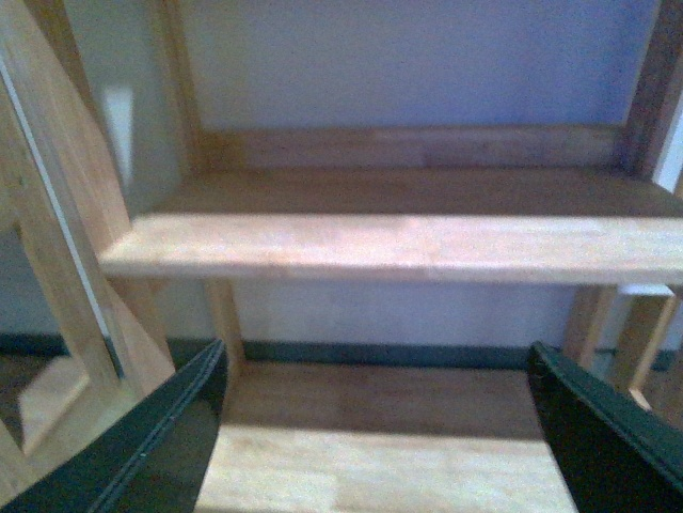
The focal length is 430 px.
- the bare wooden shelf board at (406, 242) observed depth: 41.3 centimeters.
- range to the spot at pixel (186, 185): 58.6 centimeters.
- the spot at pixel (568, 238)-the spot at pixel (81, 354) closer to camera: The spot at pixel (568, 238).
